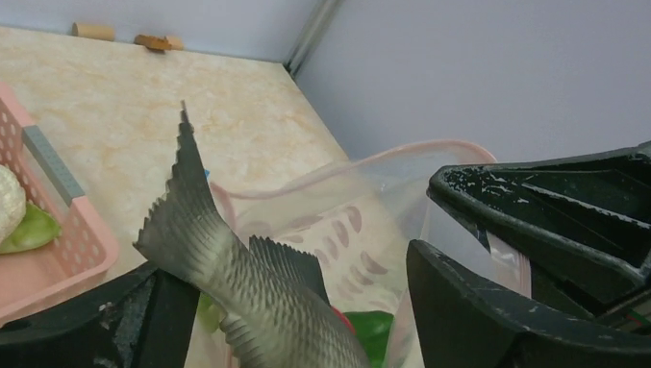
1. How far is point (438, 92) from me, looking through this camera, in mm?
658 mm
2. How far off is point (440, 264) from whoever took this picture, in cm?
11.7 cm
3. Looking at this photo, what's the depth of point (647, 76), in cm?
48.2 cm
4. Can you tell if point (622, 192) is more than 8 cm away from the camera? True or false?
true
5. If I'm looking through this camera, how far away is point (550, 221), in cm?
16.7 cm
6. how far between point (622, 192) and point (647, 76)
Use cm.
41.1 cm
